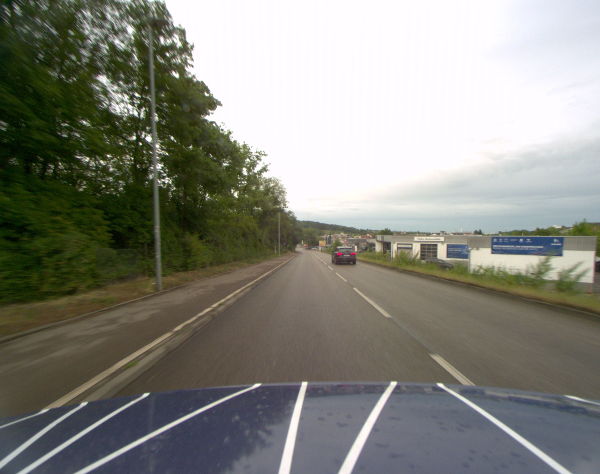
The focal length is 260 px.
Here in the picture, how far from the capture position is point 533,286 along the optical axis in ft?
29.7

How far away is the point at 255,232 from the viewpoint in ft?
99.7

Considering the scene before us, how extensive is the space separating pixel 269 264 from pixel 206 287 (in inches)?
559

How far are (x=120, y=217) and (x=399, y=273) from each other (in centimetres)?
1434

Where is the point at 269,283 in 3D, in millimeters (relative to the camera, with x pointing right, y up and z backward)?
(-1467, -2227, -12617)

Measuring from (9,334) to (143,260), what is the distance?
6.61 metres

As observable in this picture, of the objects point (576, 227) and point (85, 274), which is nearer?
point (85, 274)

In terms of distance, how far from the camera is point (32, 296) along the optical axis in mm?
6273

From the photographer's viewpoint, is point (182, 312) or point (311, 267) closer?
point (182, 312)

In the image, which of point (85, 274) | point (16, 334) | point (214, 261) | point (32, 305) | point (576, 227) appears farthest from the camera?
point (576, 227)

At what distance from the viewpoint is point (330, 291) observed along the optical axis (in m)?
9.84

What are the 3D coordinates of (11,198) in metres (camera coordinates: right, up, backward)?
(-7.10, 0.94, -6.72)

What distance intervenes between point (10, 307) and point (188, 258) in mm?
8354

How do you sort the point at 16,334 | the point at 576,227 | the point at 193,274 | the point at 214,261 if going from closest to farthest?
the point at 16,334, the point at 193,274, the point at 214,261, the point at 576,227

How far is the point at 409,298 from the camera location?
26.5ft

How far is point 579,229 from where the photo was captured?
5293cm

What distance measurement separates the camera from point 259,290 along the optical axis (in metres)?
10.4

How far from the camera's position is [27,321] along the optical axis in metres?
4.98

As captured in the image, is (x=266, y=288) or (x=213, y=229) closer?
(x=266, y=288)

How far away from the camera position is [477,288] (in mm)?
8519

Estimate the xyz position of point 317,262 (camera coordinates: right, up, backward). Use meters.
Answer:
(1.88, -2.75, -28.12)

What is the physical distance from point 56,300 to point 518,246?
3738 cm

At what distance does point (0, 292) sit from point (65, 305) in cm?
126
